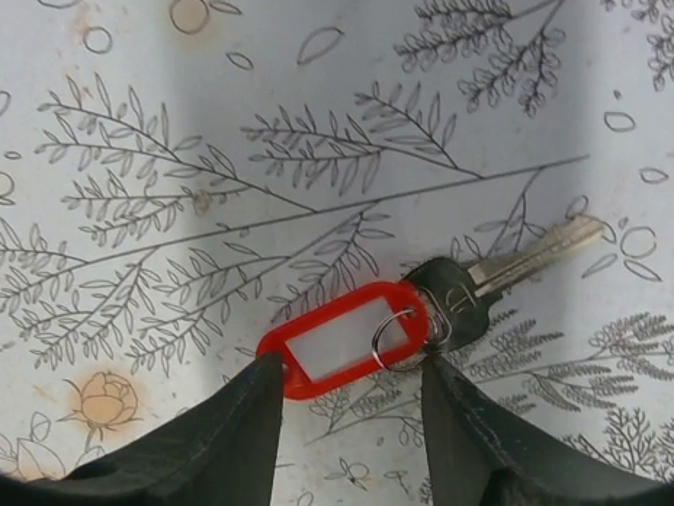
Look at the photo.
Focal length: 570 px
The point at (602, 298) lies at roughly 0.139 m from the camera.
In this image, the depth of the point at (475, 479) is roughly 0.078 m.
In camera coordinates, the point at (610, 396) has a depth of 0.146 m.
Measured from the camera, the farther of the point at (397, 282) and the point at (95, 442) is the point at (95, 442).
Looking through the camera, the point at (336, 179) is about 0.137 m away.
The point at (619, 182) has a depth from the camera of 0.131 m.
